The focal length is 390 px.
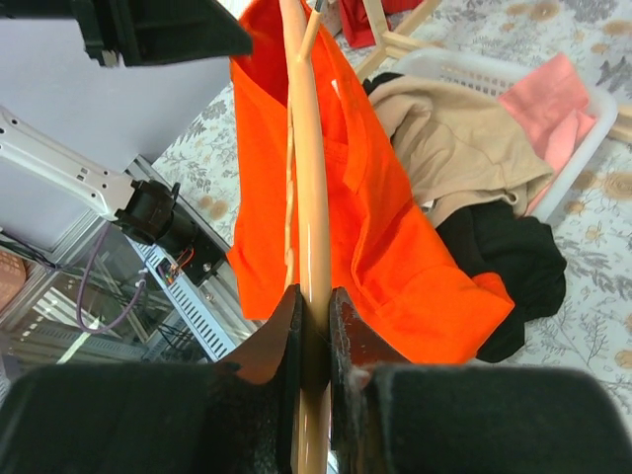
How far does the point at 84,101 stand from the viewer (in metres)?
0.74

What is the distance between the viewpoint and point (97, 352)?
1081 mm

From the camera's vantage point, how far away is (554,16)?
581 millimetres

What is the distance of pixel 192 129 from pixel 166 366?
0.87 meters

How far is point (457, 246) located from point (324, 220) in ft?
0.81

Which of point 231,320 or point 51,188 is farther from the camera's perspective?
point 51,188

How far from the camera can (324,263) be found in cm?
12.6

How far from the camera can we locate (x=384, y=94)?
1.246 ft

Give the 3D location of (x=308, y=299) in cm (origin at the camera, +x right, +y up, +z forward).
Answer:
(-0.3, -1.8, 12.3)

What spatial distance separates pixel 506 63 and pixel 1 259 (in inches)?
38.14

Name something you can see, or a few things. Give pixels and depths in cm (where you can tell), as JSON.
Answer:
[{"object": "hanger", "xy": [306, 148]}, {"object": "black cloth", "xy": [504, 248], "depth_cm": 33.1}, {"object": "t-shirt", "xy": [384, 227], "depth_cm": 33.7}]

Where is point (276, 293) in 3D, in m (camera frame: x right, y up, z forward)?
(-0.053, -0.063, 0.468)

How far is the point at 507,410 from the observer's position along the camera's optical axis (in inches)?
1.24

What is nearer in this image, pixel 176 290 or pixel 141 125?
pixel 176 290

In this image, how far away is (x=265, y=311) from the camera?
514 millimetres

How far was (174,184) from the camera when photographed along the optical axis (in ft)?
2.52

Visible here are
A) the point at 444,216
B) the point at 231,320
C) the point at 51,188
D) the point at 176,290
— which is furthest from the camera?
the point at 51,188

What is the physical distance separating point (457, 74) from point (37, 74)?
70.3 centimetres
